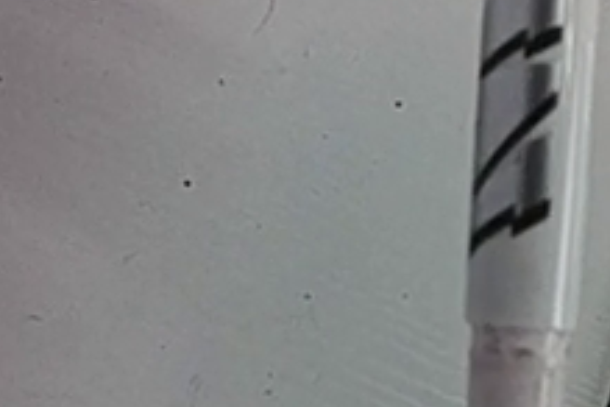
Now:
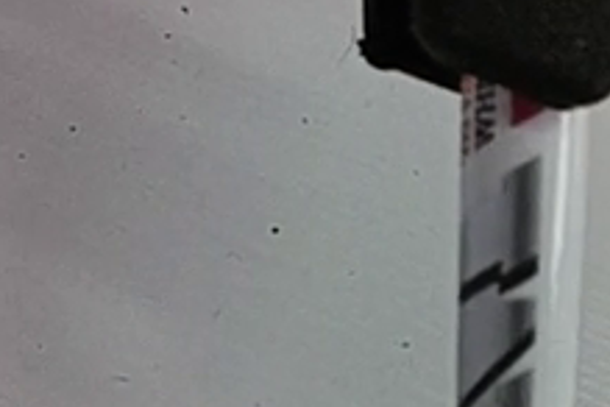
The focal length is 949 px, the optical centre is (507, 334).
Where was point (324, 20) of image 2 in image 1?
out of view
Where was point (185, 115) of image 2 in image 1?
[107, 71]
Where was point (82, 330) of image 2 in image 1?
out of view
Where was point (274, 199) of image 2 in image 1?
[188, 153]
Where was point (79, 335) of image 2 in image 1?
out of view
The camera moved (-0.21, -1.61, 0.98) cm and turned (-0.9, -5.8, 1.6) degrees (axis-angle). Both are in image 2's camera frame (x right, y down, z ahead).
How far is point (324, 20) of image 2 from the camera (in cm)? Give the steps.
Match in image 1: out of view, so can't triangulate
Estimated depth ≈ 28.2 cm
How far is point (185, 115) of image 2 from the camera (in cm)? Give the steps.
Match in image 1: (107, 71)
Lens distortion: too large to triangulate
Estimated depth ≈ 25.6 cm
